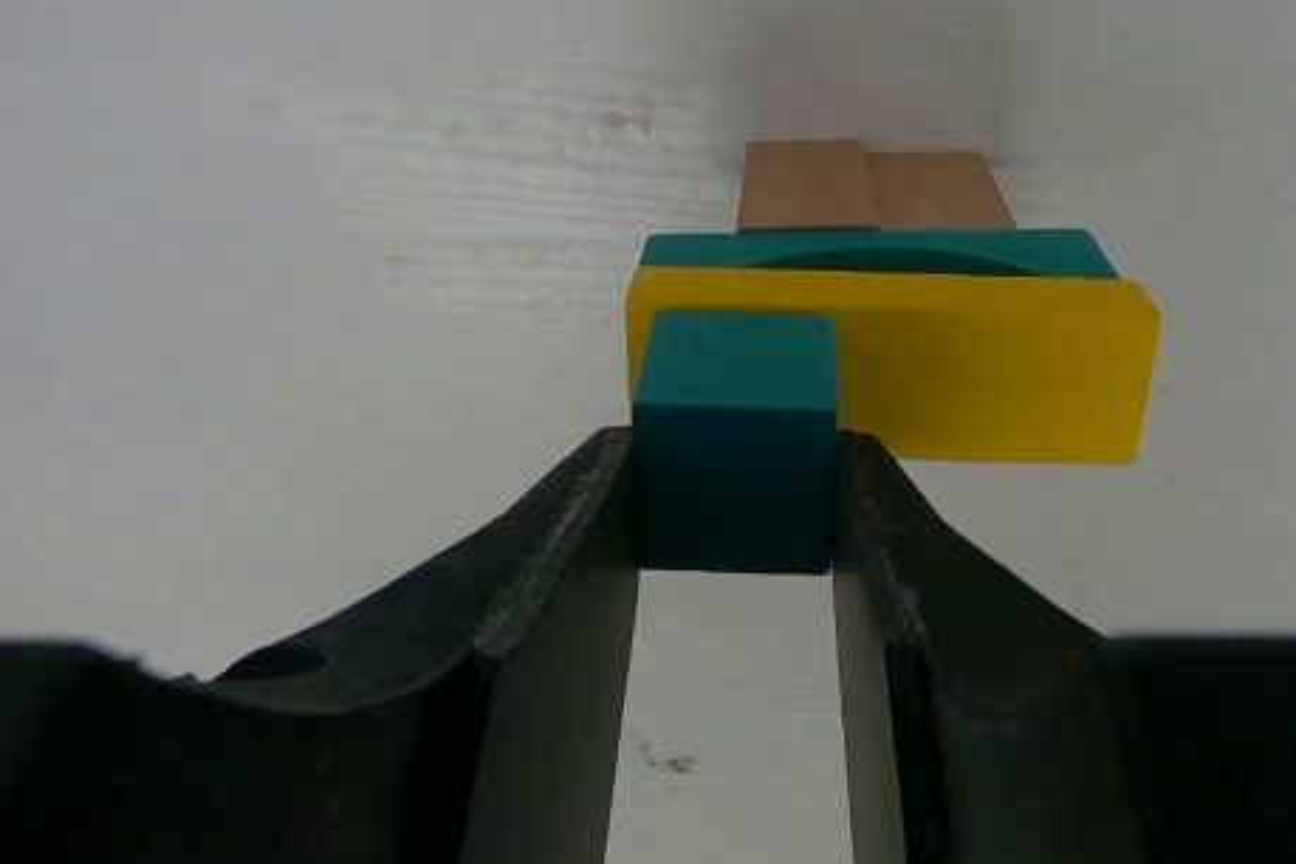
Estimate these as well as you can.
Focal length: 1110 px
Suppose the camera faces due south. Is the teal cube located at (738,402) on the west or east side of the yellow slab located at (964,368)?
east

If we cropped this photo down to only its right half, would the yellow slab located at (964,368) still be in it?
yes

